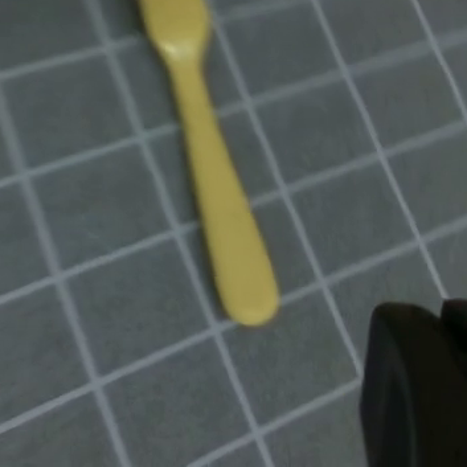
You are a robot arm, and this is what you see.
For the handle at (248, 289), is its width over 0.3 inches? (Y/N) Y
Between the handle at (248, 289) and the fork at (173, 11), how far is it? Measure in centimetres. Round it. 11 centimetres
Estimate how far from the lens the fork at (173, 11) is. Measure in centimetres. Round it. 32 centimetres
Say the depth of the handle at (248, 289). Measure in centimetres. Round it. 30 centimetres
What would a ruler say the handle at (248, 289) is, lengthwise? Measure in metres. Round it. 0.11 metres
